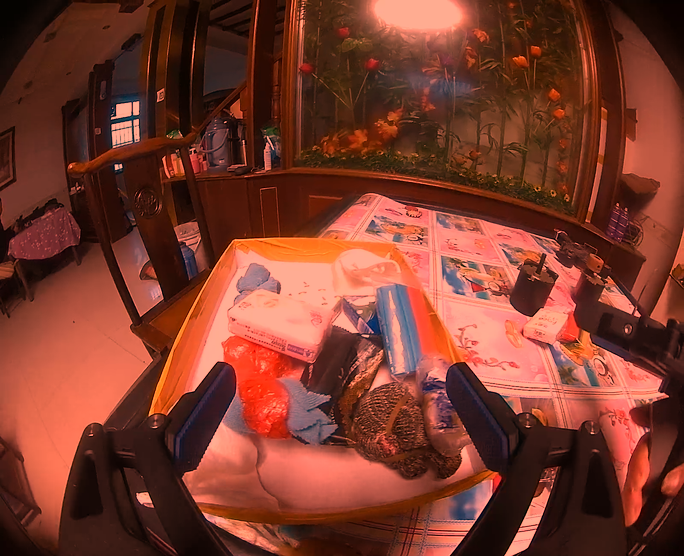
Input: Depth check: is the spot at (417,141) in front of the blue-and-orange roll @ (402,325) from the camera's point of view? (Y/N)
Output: N
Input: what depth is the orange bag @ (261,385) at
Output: 14.0cm
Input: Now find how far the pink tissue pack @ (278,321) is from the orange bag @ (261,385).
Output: 6.3cm
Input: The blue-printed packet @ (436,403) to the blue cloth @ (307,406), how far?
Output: 7.5cm
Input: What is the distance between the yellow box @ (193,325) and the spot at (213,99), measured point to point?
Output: 229.2cm
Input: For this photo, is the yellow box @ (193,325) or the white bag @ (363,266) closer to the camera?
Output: the yellow box
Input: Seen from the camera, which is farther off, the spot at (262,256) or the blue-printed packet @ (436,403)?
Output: the spot at (262,256)
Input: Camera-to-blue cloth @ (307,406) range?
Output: 13.4cm
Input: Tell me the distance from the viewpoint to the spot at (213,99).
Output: 156.6cm
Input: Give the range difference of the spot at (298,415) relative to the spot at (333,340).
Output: -8.4cm
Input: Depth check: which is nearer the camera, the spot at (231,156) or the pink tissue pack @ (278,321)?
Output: the pink tissue pack @ (278,321)
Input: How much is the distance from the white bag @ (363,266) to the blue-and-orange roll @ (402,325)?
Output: 8.6cm
